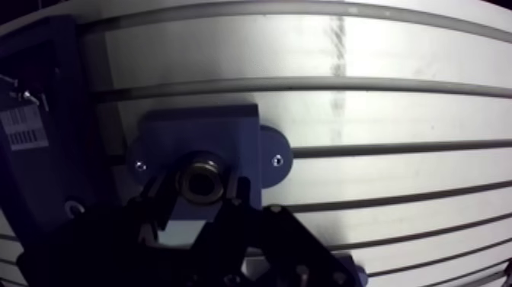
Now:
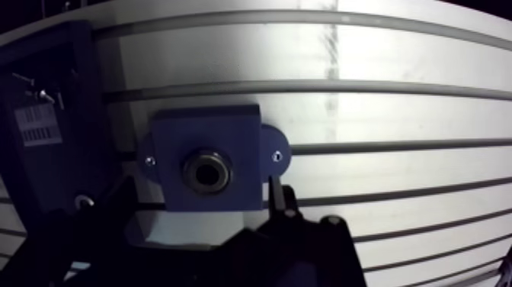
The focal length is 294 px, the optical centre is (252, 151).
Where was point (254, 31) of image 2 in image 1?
[253, 24]
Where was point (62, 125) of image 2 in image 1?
[48, 128]
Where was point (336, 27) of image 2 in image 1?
[343, 20]
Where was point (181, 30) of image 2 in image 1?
[172, 23]
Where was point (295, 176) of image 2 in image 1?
[297, 181]
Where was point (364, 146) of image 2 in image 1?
[372, 148]
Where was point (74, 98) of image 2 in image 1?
[59, 98]
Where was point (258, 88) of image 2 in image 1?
[257, 86]
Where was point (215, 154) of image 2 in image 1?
[209, 162]
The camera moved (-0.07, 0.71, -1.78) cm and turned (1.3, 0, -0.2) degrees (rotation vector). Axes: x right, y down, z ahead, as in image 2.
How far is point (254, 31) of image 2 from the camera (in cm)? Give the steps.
Match in image 1: (253, 24)
Lens distortion: too large to triangulate
Depth ≈ 18.6 cm
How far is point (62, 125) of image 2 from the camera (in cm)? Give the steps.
Match in image 1: (48, 128)
Lens distortion: too large to triangulate
Depth ≈ 20.3 cm
